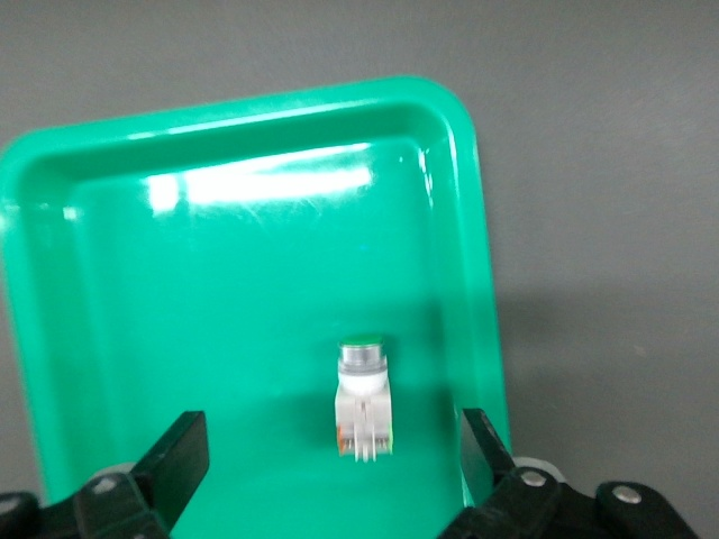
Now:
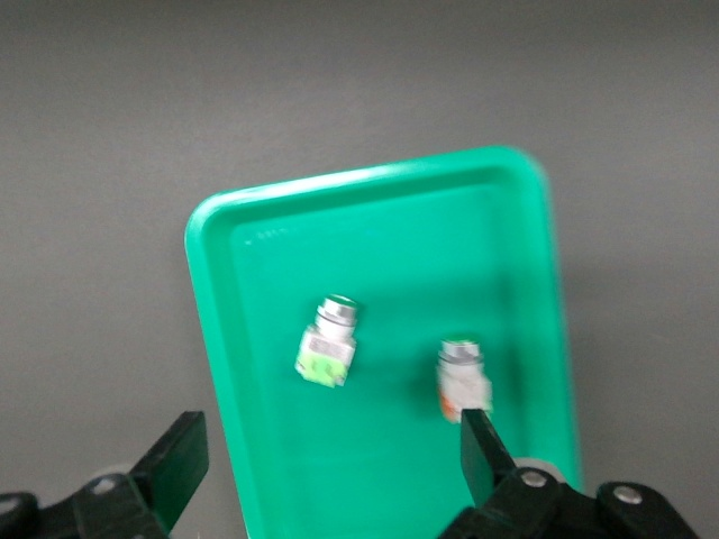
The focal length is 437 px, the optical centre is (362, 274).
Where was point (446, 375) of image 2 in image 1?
[342, 394]
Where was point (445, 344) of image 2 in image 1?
[343, 349]
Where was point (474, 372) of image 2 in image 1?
[376, 384]
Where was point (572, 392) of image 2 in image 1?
[518, 418]
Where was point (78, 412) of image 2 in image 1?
out of view
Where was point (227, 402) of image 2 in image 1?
[48, 415]
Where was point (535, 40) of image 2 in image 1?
out of view
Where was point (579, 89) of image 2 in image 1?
[528, 16]
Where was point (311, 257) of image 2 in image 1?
[177, 228]
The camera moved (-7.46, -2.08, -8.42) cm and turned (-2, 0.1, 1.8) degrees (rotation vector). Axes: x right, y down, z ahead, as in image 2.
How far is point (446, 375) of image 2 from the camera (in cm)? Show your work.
Match in image 1: (342, 394)
Lens distortion: small
With the camera's turn undone = (342, 394) rotated by (2, -0.1, -1.8) degrees = (345, 378)
Shift in x = 345 - 446 = -101 px
Pixels from centre = 345 - 362 = -17 px
Depth = (focal length × move right - pixels from centre × move ahead) / shift = (437 × (-7.46) - (-17) × (-8.42)) / (-101) = (-3260.02 - 143.14) / (-101) = -3403.16 / (-101) = 33.7 cm
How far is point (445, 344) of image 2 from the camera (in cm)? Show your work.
Match in image 1: (343, 349)
Lens distortion: small
With the camera's turn undone = (343, 349) rotated by (2, -0.1, -1.8) degrees = (344, 334)
Shift in x = 344 - 445 = -101 px
Pixels from centre = 344 - 362 = -18 px
Depth = (focal length × move right - pixels from centre × move ahead) / shift = (437 × (-7.46) - (-18) × (-8.42)) / (-101) = (-3260.02 - 151.56) / (-101) = -3411.58 / (-101) = 33.8 cm
